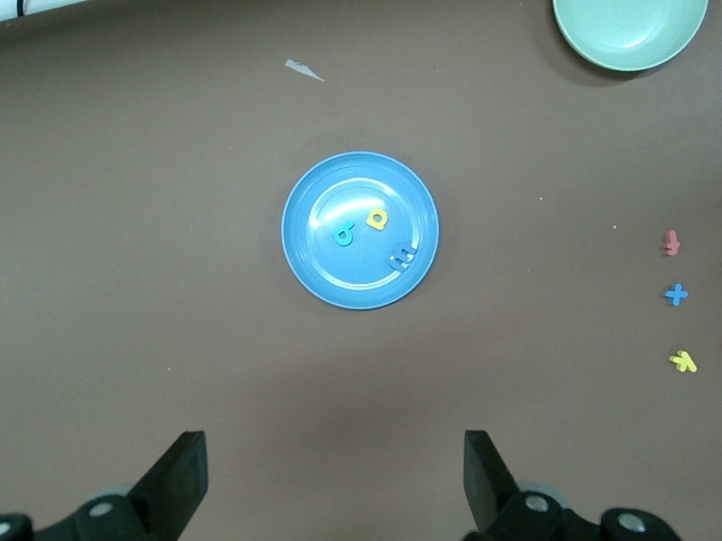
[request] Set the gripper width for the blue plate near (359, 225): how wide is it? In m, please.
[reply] 0.199 meters
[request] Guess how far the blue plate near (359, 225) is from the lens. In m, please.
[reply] 0.565 meters
